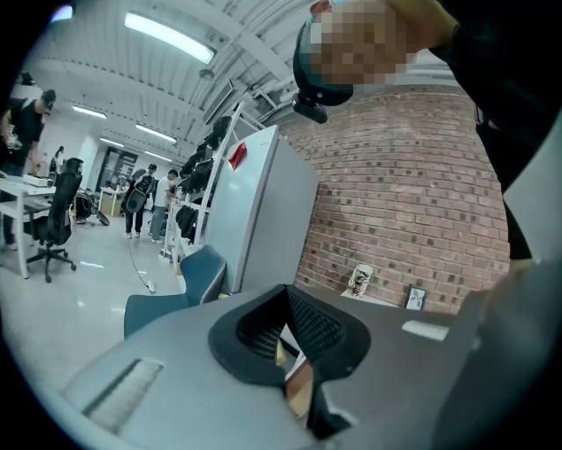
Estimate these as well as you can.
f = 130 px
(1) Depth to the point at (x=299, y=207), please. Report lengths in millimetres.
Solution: Its depth is about 835 millimetres.
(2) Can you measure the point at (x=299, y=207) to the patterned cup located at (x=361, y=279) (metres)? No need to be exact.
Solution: Looks like 0.55 metres.
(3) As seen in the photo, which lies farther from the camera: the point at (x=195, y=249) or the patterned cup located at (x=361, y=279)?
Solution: The point at (x=195, y=249) is the more distant one.
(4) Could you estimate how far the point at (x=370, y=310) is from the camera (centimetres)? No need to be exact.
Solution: It's about 6 centimetres away.
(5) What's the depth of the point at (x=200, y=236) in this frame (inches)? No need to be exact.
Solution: 36 inches from the camera.
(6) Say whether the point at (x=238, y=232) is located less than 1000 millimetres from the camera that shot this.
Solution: yes
